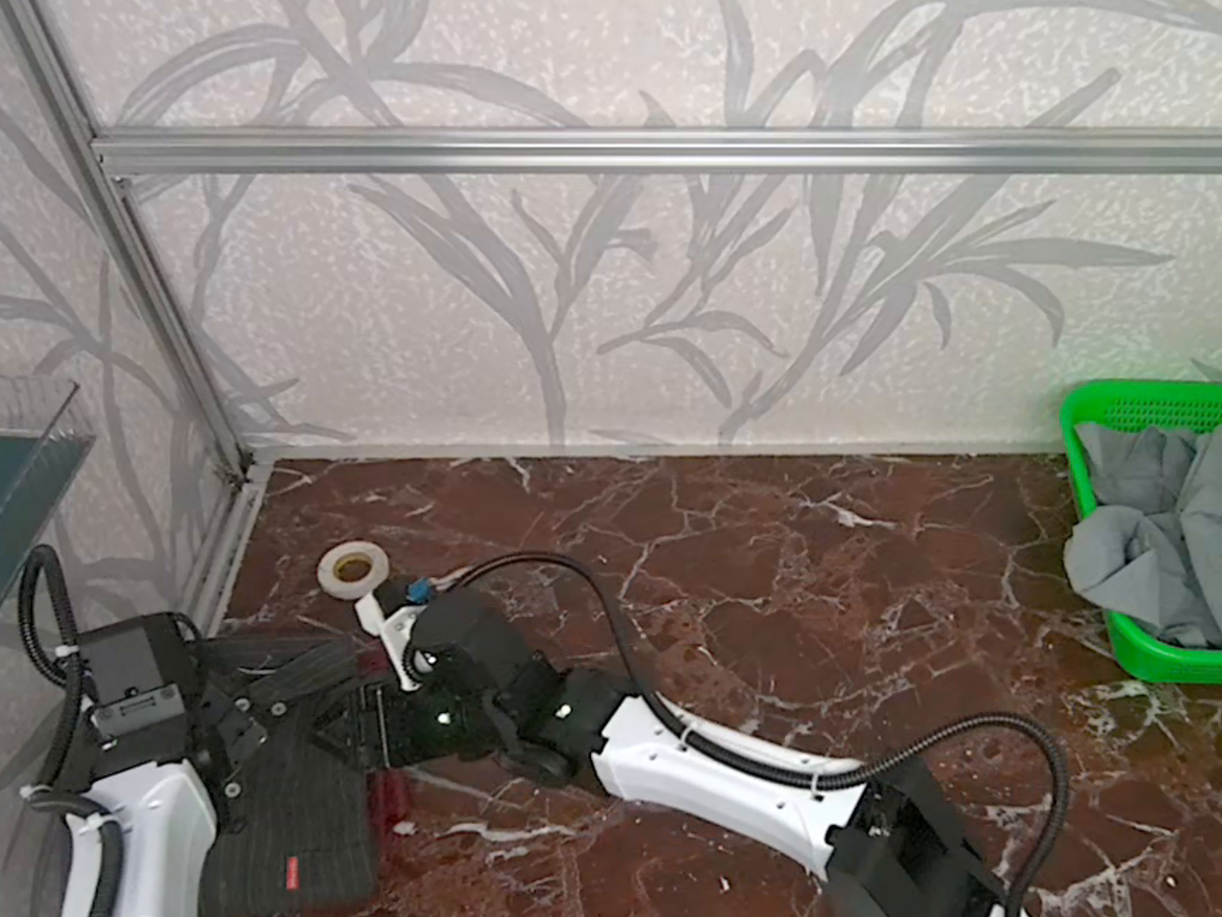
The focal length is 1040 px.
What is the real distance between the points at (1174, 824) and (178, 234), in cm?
111.9
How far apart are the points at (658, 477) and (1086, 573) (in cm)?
49.0
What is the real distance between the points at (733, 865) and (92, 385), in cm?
77.0
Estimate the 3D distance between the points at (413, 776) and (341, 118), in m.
0.616
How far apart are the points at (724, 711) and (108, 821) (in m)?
0.592
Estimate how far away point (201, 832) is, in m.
0.582
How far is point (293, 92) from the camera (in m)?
0.949
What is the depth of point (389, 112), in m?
0.964
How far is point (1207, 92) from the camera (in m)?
0.960
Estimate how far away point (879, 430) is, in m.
1.278
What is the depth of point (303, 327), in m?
1.150
